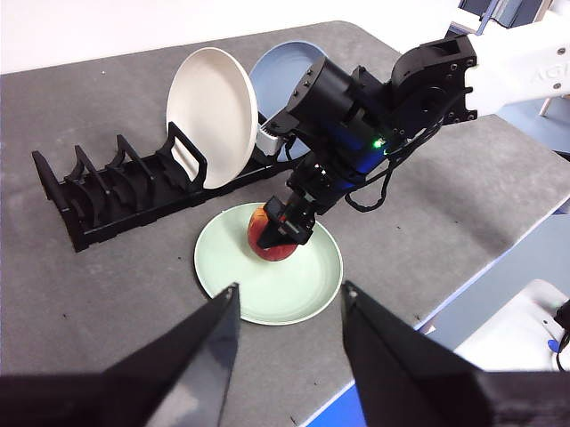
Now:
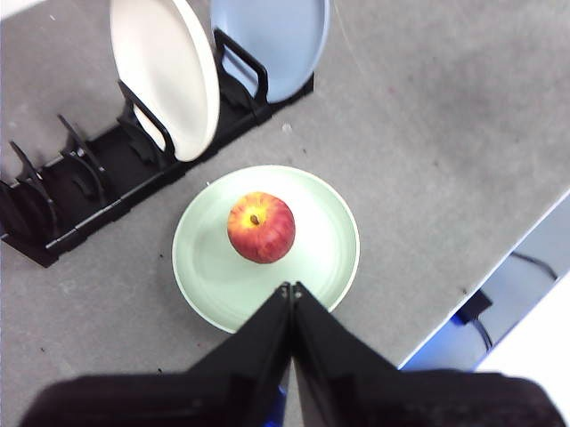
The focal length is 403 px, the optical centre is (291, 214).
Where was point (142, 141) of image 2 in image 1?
[175, 170]
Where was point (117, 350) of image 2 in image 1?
[133, 325]
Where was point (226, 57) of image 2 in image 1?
hidden
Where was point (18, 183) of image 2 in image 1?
[65, 182]
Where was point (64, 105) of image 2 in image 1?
[106, 135]
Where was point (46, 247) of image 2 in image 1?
[84, 233]
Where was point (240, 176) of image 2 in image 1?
[252, 208]
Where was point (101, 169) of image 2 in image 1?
[151, 178]
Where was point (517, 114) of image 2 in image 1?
[456, 204]
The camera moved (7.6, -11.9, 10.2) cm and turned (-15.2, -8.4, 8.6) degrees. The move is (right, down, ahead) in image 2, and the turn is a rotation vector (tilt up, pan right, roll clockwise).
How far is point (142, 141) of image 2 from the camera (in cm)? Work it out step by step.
Match in image 1: (175, 170)
Lens distortion: small
With the camera's turn undone = (175, 170) rotated by (15.2, 8.4, -8.6) degrees = (218, 74)
Disparity in x = 218 - 142 = 76 px
Pixels from centre = 218 - 291 = -73 px
Depth = (focal length · move right - pixels from centre · move ahead) / disparity = (403 · 7.6 - (-73) · 10.2) / 76 = (3062.8 - (-744.6)) / 76 = 3807.4 / 76 = 50.1 cm
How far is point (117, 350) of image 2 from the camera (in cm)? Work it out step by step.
Match in image 1: (133, 325)
Lens distortion: small
With the camera's turn undone = (133, 325) rotated by (15.2, 8.4, -8.6) degrees = (212, 229)
Disparity in y = 229 - 350 = -121 px
Pixels from centre = 229 - 214 = 15 px
Depth = (focal length · move down - pixels from centre · move ahead) / disparity = (403 · (-11.9) - 15 · 10.2) / (-121) = (-4795.7 - 153) / (-121) = -4948.7 / (-121) = 40.9 cm
